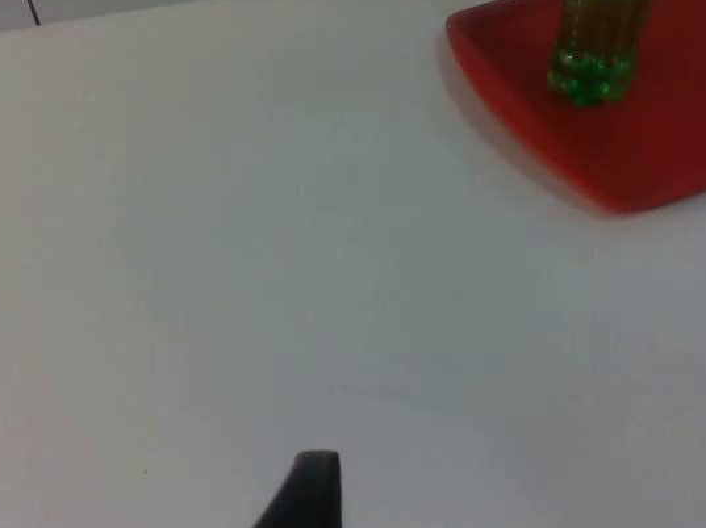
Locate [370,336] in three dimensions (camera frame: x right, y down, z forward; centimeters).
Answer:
(1.0, 4.4, 48.2)

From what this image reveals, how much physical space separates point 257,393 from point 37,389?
125 millimetres

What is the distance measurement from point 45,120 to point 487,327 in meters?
0.38

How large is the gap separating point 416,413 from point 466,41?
331 millimetres

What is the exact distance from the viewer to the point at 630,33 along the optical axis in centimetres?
57.3

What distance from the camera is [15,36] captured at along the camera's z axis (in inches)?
27.82

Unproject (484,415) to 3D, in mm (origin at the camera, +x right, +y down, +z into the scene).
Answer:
(73, 84, 444)

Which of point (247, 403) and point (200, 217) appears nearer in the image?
point (247, 403)

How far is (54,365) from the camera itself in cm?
47.3

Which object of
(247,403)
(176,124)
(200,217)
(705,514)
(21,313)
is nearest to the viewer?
(705,514)

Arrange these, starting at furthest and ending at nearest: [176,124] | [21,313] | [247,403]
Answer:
[176,124]
[21,313]
[247,403]

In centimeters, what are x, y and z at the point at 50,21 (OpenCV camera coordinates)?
(-26.2, -21.0, 71.4)

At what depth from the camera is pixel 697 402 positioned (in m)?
0.45

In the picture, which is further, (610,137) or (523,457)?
(610,137)

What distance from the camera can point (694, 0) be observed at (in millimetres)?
714

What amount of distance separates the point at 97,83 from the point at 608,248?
416 mm

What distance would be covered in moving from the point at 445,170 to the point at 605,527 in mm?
275

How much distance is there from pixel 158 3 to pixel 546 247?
42.3 cm

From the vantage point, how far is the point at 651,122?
1.985ft

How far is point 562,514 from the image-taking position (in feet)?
1.33

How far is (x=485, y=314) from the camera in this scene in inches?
19.34

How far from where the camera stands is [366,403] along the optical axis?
17.72 inches

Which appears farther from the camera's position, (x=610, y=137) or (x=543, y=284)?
(x=610, y=137)
